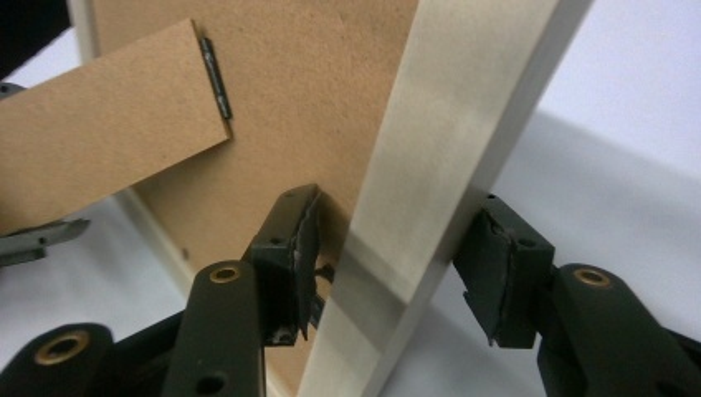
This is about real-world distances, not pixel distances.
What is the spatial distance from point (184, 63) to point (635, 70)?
232 millimetres

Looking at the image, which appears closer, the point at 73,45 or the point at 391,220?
the point at 391,220

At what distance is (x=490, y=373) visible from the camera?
0.515ft

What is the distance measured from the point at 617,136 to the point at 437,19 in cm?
17.2

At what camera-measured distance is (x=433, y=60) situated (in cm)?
6.7

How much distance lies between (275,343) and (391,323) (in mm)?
48

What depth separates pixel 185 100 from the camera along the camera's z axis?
14.8cm

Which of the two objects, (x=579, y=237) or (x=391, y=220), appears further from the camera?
(x=579, y=237)

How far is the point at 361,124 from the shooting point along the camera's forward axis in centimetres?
9.1

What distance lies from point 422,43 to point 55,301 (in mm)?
302

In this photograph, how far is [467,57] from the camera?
2.47 inches

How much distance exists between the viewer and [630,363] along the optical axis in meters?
0.047

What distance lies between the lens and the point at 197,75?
0.473 ft

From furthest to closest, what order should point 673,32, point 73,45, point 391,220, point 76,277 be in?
point 73,45
point 76,277
point 673,32
point 391,220

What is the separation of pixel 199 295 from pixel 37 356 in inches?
0.87

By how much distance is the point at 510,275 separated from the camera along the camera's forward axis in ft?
0.231

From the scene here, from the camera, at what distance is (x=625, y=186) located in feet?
0.567

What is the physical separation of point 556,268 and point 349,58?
0.066 m

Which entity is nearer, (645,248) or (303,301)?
(303,301)

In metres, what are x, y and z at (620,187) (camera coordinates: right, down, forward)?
(0.132, -0.005, 0.173)

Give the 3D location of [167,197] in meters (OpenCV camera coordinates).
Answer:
(-0.112, 0.000, 0.220)

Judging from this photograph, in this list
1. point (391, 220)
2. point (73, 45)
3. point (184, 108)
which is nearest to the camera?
point (391, 220)

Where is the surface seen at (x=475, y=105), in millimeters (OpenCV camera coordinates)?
(22, -17, 64)
